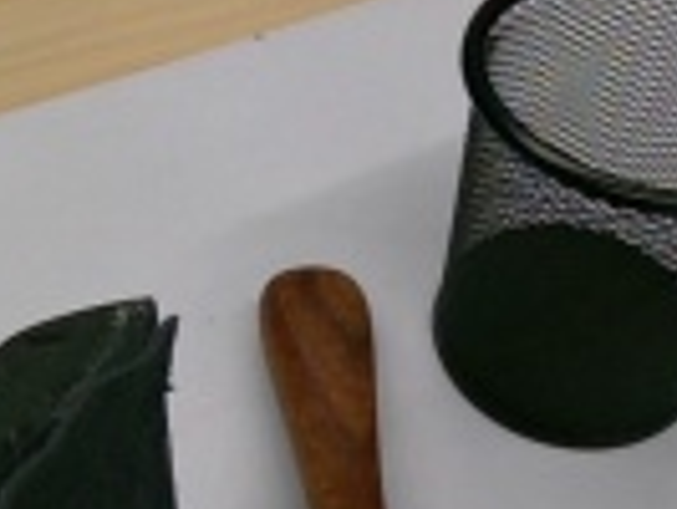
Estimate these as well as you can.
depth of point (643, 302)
The depth is 25.9 centimeters.
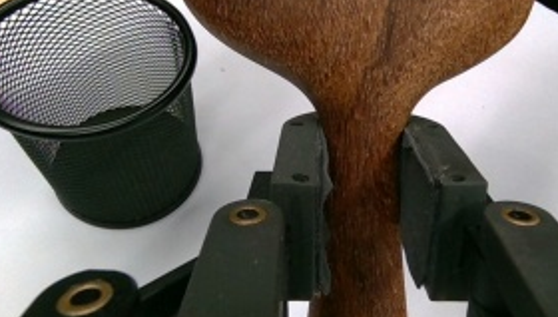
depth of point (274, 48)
The depth is 9.6 centimeters.
